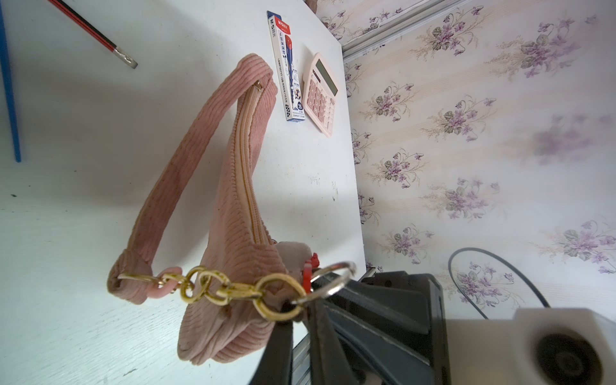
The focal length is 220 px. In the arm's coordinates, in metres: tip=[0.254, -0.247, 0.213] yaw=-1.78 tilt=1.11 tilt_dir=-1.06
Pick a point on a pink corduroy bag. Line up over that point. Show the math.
Pink corduroy bag: pixel (244, 250)
Going straight down, the gripper lands at: (128, 266)
Error right in the image ~ -0.007 m (measured in the arm's xy plane; from this camera angle, the point appears right of the landing spot)
Error up in the image ~ 0.024 m
Image right, in the arm's axes = (cos(yaw), sin(yaw)) = (cos(-1.78), sin(-1.78)) = (-0.208, -0.978)
Image up, in the arm's axes = (-sin(yaw), cos(yaw)) = (0.978, -0.208)
Move = error right * image right + error up * image up = -0.007 * (-0.208, -0.978) + 0.024 * (0.978, -0.208) = (0.025, 0.002) m
New position = tip + move = (0.254, -0.247) + (0.025, 0.002) = (0.279, -0.245) m
Length of the move = sqrt(0.025**2 + 0.002**2) = 0.025 m
Lined up before moving (within 0.02 m)? 0.025 >= 0.02, so no
